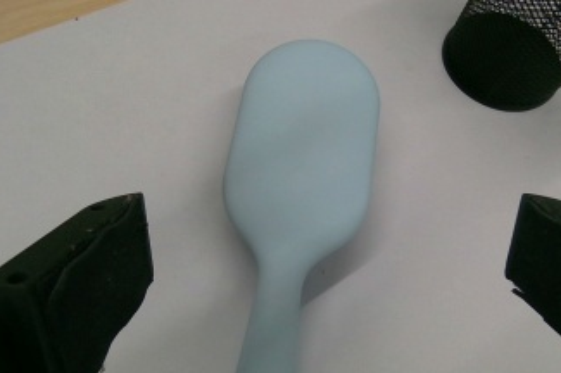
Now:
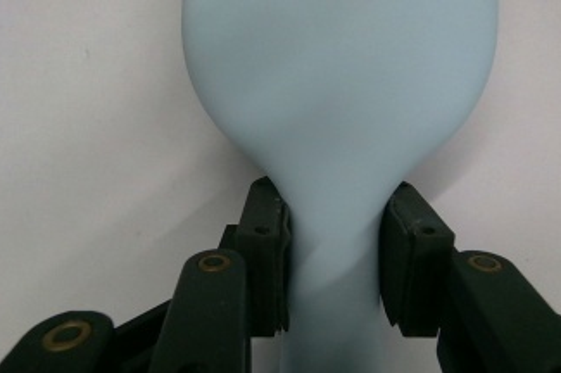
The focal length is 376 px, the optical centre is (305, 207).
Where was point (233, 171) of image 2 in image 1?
[234, 247]
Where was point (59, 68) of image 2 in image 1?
[144, 179]
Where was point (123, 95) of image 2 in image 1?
[178, 198]
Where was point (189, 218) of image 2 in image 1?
[205, 270]
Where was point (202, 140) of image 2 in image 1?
[219, 227]
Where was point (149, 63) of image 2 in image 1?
[195, 182]
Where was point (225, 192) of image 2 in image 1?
[228, 258]
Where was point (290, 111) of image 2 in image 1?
[270, 218]
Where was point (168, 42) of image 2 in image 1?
[208, 172]
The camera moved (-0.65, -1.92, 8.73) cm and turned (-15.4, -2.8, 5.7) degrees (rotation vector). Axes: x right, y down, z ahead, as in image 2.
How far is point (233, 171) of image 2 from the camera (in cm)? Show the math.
Same point in image 1: (234, 247)
Lens distortion: small
Corrected for the turn = (234, 247) rotated by (15.4, 2.8, -5.7) degrees = (252, 151)
Shift in y = 151 − 171 = -20 px
Pixels from centre = 151 − 207 = -56 px
Depth = (focal length × move down − pixels from centre × move ahead) / shift = (376 × (-1.92) − (-56) × 8.73) / (-20) = (-721.92 − (-488.88)) / (-20) = -233.04 / (-20) = 11.7 cm
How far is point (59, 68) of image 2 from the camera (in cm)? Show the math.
Same point in image 1: (144, 179)
Lens distortion: small
Corrected for the turn = (144, 179) rotated by (15.4, 2.8, -5.7) degrees = (150, 91)
Shift in x = 150 − 59 = 91 px
Pixels from centre = 150 − 305 = -155 px
Depth = (focal length × move right − pixels from centre × move ahead) / shift = (376 × (-0.65) − (-155) × 8.73) / 91 = (-244.4 − (-1353.15)) / 91 = 1108.75 / 91 = 12.2 cm
